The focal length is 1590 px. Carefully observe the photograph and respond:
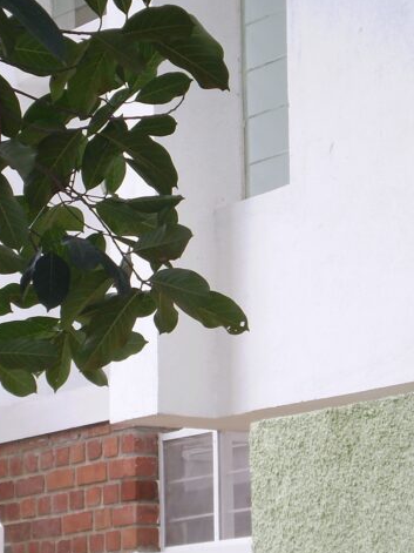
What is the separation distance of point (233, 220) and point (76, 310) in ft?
7.80

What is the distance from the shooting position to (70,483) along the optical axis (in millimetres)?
6088

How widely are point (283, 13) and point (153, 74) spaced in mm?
2695

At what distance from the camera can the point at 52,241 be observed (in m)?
2.12

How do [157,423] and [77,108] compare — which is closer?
[77,108]

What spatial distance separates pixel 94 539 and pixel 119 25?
6.74 ft

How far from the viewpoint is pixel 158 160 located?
190 cm

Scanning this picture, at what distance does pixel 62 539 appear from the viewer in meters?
6.11

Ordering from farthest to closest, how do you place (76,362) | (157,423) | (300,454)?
1. (157,423)
2. (300,454)
3. (76,362)

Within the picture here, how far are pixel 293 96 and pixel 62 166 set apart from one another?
218 centimetres

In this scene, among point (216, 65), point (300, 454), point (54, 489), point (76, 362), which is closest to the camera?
point (216, 65)

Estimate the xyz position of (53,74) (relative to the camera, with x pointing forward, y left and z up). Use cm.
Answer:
(195, 19, 25)

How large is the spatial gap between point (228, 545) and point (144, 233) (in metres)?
3.38

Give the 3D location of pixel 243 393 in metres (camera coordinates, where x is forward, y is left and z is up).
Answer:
(4.14, -0.09, -0.31)

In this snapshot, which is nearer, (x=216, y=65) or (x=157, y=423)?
(x=216, y=65)

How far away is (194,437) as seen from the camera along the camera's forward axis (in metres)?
5.71

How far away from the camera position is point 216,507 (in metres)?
5.52

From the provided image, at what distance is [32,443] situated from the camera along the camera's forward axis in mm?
6350

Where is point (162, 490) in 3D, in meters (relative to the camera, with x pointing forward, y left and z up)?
(5.82, 0.16, -0.78)

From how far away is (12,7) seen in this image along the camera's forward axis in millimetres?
1443

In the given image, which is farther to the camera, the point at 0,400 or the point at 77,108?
the point at 0,400

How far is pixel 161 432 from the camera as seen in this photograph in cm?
583

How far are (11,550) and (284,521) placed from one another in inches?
149
